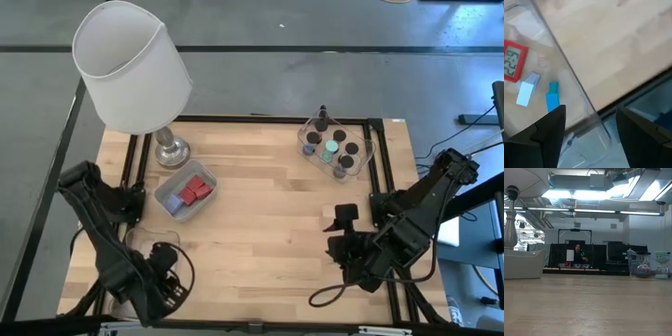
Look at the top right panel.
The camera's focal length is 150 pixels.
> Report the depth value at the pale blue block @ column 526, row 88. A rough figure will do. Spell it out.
Two hundred one millimetres
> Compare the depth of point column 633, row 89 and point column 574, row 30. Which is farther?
Point column 633, row 89
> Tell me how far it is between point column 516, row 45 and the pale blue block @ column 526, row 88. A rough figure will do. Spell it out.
Seventy-seven millimetres
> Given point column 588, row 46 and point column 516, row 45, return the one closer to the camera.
Point column 516, row 45
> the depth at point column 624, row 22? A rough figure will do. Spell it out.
Two hundred sixty-two millimetres
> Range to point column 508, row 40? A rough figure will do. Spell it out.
Two hundred twenty-three millimetres
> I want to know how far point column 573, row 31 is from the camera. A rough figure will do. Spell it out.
Two hundred fifty-two millimetres
